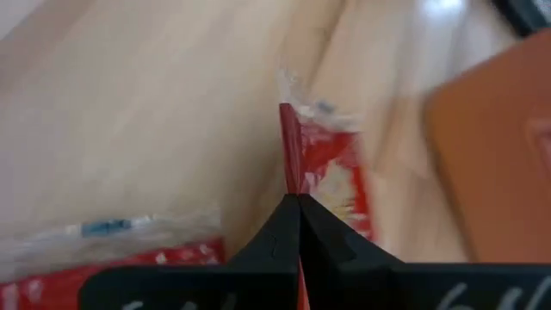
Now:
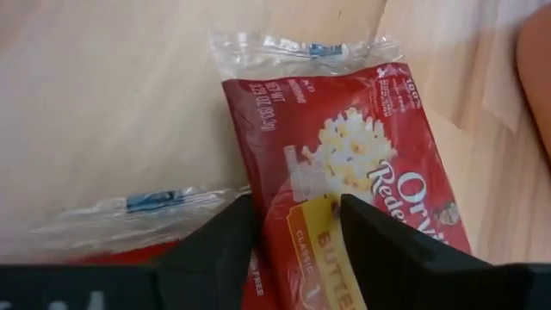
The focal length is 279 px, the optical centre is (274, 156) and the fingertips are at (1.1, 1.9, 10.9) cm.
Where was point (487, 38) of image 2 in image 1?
[402, 106]
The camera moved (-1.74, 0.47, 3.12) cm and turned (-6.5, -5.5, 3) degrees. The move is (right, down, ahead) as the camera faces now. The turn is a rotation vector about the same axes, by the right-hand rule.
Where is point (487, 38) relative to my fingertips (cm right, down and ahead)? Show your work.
In image 1: (402, 106)
Lens distortion: small
Without the rotation = (402, 106) rotated by (6.5, 5.5, -3) degrees = (437, 61)
Parallax in x = 437 - 487 = -50 px
Pixels from centre = 437 - 274 = 163 px
Depth = (focal length · move right - pixels from centre · move ahead) / parallax = (279 · (-1.74) - 163 · 3.12) / (-50) = (-485.46 - 508.56) / (-50) = -994.02 / (-50) = 19.9 cm
Right of the camera ≈ 15.4 cm
Down from the camera ≈ -8.6 cm
Offset = (right, down, depth) - fingertips = (15.4, -8.6, 19.9) - (1.1, 1.9, 10.9) = (14.3, -10.5, 9.0) cm
Is that point where the fingertips would close? no
